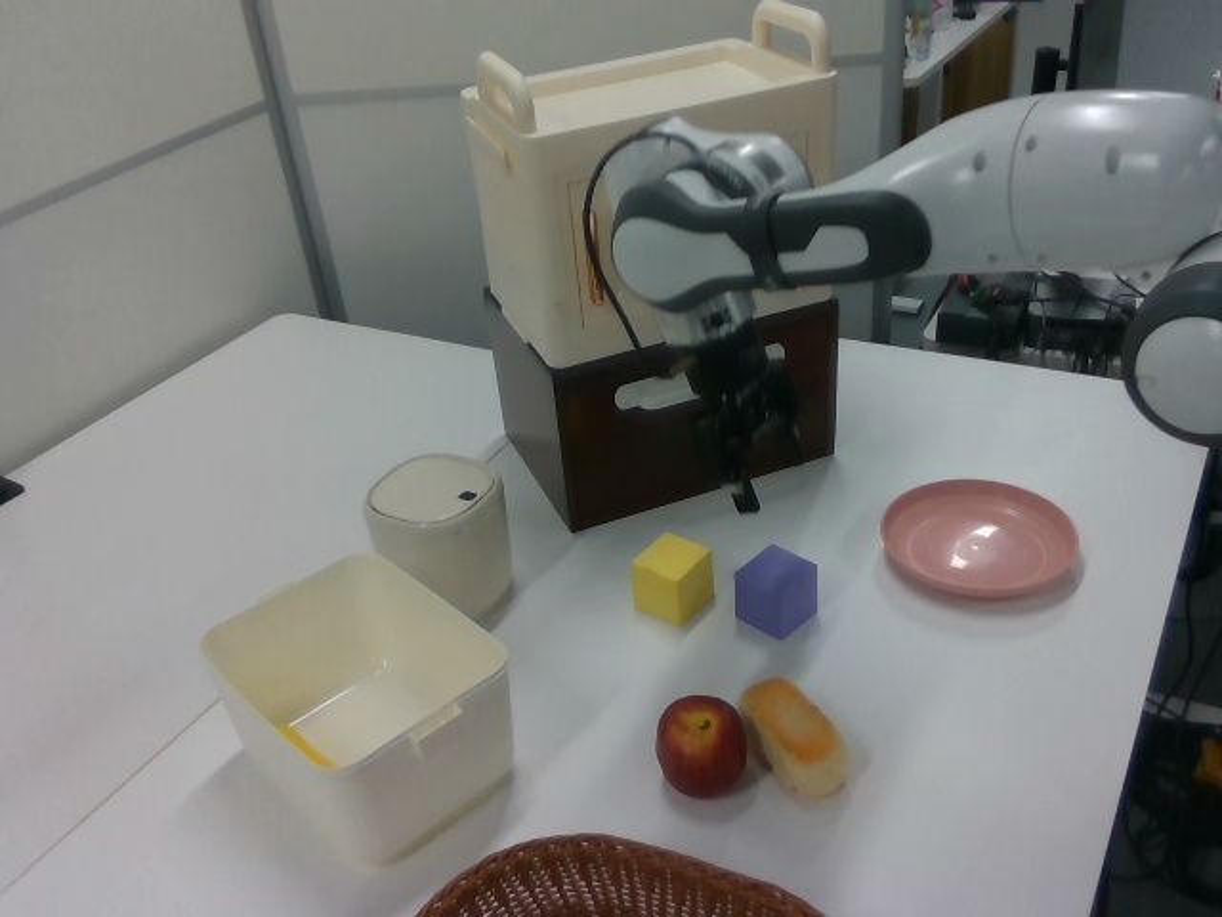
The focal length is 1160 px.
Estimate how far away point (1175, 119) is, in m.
0.653
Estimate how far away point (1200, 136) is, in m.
0.648
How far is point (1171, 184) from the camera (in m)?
0.650
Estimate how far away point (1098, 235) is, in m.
0.685
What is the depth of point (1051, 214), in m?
0.694
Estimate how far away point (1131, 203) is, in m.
0.663
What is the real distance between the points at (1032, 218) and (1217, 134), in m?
0.106
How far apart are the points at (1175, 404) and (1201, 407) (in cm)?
1.4
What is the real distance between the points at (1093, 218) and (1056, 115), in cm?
6.8
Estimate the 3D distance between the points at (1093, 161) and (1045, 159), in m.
0.028
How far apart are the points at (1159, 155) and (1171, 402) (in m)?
0.139
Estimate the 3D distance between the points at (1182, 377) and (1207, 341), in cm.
2.3
